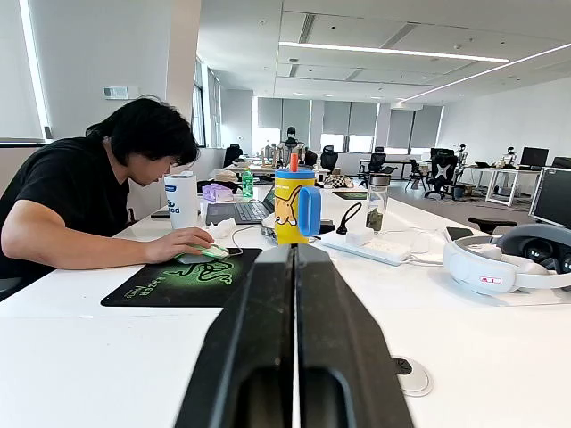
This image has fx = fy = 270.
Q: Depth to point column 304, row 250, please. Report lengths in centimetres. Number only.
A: 9
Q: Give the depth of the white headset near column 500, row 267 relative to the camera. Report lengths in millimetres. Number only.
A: 461
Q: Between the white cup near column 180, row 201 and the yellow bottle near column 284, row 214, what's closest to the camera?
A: yellow bottle
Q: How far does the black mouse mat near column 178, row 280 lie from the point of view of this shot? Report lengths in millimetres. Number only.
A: 524
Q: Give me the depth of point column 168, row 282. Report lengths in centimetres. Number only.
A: 51
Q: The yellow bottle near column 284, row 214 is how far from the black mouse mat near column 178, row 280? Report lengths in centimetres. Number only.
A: 24
